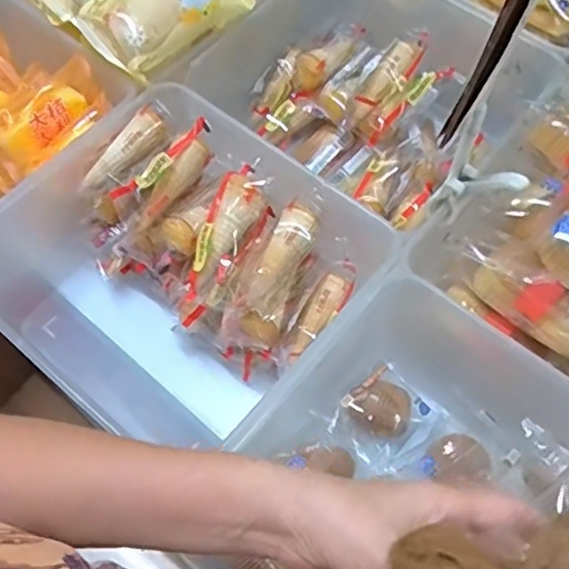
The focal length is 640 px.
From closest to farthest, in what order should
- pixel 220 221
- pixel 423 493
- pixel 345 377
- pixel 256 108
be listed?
pixel 423 493 → pixel 220 221 → pixel 345 377 → pixel 256 108

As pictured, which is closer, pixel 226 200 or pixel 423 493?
pixel 423 493

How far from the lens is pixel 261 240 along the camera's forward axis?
0.604 meters

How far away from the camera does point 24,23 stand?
733 millimetres

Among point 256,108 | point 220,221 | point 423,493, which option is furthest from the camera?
point 256,108

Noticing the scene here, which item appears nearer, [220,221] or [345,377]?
[220,221]

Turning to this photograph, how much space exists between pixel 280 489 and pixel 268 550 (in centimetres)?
3.6

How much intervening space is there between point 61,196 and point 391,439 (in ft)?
1.293

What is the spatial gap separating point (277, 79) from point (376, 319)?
1.183ft

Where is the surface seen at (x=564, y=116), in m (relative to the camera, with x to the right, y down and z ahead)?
(0.244, -0.147, 0.615)

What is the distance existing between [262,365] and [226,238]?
0.502ft

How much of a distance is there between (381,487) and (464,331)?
0.296 m

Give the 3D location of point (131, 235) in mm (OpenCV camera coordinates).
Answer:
(-155, -48, 628)

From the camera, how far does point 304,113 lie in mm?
793

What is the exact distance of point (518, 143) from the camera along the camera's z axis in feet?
2.178

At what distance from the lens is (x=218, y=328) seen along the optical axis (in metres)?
0.623

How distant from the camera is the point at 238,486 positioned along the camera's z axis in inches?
13.17

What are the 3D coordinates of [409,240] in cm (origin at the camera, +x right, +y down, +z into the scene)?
(10.7, -3.7, 58.6)

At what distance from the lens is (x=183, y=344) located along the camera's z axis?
0.657 meters

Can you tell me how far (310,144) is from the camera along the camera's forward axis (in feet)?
2.628

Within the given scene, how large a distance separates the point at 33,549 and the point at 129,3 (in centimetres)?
55.4

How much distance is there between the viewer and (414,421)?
614 mm

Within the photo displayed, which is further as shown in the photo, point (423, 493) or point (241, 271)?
point (241, 271)
